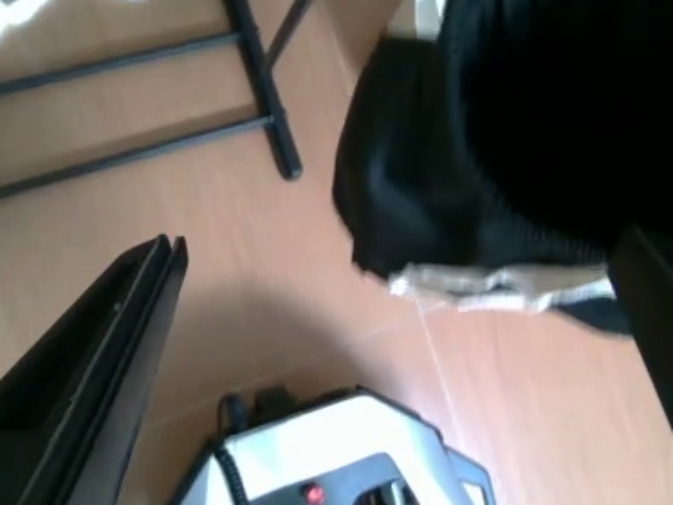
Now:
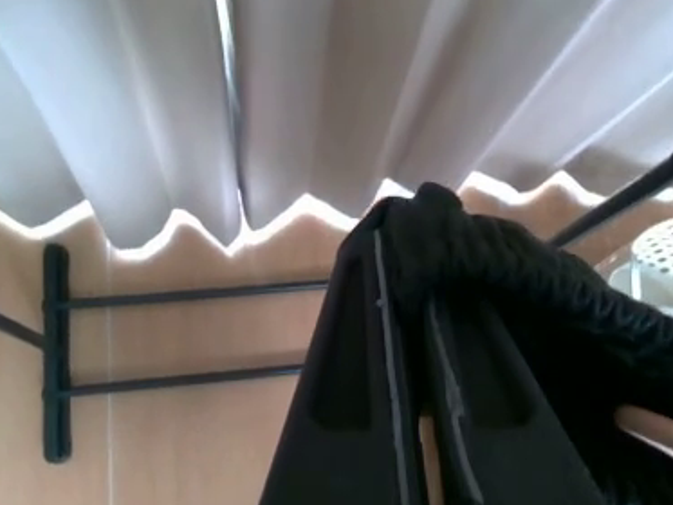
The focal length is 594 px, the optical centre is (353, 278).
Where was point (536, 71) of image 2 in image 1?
out of view
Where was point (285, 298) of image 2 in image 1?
[77, 85]
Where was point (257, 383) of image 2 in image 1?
[69, 185]
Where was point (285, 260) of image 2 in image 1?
[64, 40]
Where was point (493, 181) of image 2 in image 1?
out of view
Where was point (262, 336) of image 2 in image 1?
[59, 133]
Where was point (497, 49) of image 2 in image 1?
out of view
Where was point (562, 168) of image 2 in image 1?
out of view
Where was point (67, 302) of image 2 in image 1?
out of view
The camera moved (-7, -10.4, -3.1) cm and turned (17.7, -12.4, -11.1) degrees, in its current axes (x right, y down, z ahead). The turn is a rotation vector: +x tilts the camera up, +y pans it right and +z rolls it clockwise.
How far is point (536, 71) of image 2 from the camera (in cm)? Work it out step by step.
Same point in image 1: out of view, so can't triangulate
Depth ~ 84.0 cm
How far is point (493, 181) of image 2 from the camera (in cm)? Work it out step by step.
Same point in image 1: out of view, so can't triangulate
Depth ~ 126.2 cm
